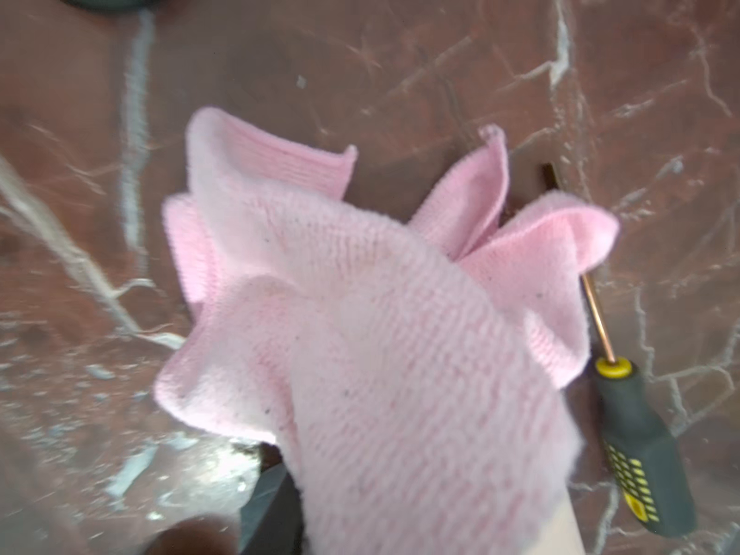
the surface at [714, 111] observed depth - 6 inches
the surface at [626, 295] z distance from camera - 7 inches
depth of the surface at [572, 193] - 6 inches
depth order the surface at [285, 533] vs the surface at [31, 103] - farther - The surface at [31, 103]
